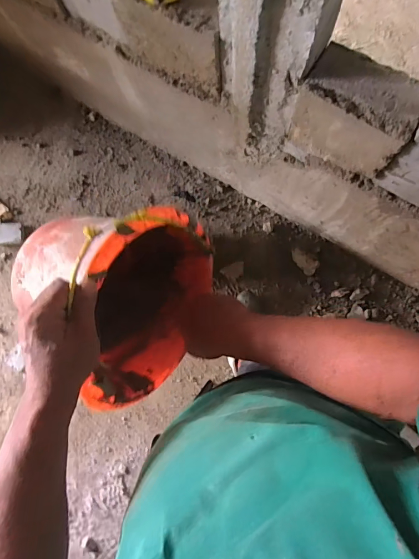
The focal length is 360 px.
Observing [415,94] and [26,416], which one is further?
[415,94]

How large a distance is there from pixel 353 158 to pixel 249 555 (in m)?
0.720

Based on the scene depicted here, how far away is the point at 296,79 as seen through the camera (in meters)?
0.627

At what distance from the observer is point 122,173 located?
4.511ft

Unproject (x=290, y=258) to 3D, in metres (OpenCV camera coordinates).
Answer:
(0.298, -0.078, 1.301)

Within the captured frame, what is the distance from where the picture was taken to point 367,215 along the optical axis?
93.5cm

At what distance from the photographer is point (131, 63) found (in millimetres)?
896

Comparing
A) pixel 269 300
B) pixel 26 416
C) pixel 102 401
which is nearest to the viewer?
pixel 26 416

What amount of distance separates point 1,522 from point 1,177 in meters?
1.369

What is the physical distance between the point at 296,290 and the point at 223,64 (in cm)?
78.2

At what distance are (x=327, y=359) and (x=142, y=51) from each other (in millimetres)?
787

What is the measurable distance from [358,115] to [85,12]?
0.641 meters

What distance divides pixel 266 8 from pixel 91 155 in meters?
1.023

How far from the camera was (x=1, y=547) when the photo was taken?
314 mm

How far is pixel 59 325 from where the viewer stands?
35.3 cm

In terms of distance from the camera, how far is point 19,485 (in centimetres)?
32.8

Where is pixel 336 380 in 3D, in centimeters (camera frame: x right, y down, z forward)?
(12.6, 10.0, 34.8)

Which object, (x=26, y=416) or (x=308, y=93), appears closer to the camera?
(x=26, y=416)

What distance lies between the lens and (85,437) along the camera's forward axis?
1349 mm

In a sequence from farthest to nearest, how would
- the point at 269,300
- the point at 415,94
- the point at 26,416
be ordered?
the point at 269,300 > the point at 415,94 > the point at 26,416

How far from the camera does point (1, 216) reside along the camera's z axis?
1.379 meters

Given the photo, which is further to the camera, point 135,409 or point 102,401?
point 135,409

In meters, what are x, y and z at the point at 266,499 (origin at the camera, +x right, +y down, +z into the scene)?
(0.041, 0.158, 0.256)
